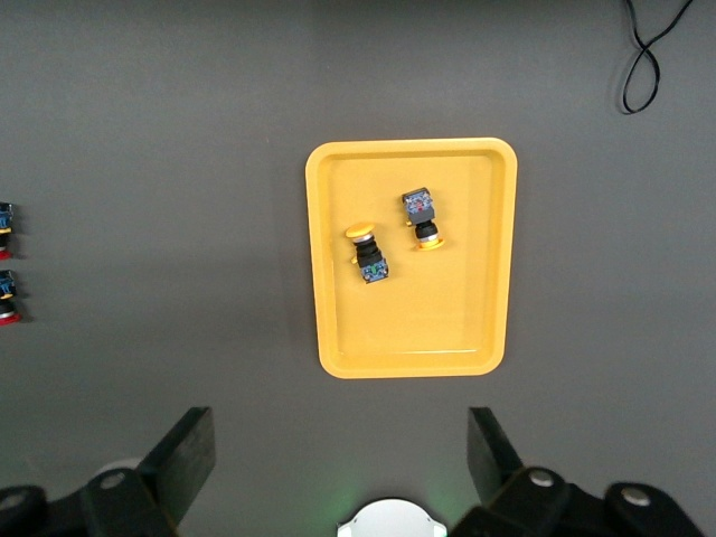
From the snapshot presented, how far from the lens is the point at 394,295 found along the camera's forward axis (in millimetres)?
622

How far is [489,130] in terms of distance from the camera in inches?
21.77

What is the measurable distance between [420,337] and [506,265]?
16.3 centimetres

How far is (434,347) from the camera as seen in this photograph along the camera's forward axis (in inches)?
25.45

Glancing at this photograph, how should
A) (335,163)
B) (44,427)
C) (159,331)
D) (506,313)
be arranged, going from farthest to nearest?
(44,427), (159,331), (506,313), (335,163)

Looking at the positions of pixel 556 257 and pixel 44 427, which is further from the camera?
pixel 44 427

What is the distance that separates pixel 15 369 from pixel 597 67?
3.080 feet

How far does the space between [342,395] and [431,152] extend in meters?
0.385

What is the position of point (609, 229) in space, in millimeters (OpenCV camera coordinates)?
(339, -55, 589)

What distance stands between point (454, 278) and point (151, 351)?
1.539 ft

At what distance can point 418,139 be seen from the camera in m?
0.558

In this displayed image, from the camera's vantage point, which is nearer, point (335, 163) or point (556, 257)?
point (335, 163)

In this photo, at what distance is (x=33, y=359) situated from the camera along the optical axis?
666mm

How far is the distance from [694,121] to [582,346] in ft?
1.088

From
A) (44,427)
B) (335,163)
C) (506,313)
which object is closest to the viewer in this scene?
(335,163)

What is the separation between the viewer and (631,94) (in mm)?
537

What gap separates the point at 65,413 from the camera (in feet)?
2.279

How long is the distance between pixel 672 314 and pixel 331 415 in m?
0.531

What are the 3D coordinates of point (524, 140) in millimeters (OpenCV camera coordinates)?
(210, -167, 556)

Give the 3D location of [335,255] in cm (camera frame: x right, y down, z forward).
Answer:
(-3.6, -2.0, 60.4)

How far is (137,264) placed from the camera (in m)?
0.616

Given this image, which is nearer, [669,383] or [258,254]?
[258,254]

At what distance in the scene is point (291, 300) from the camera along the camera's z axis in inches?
24.76
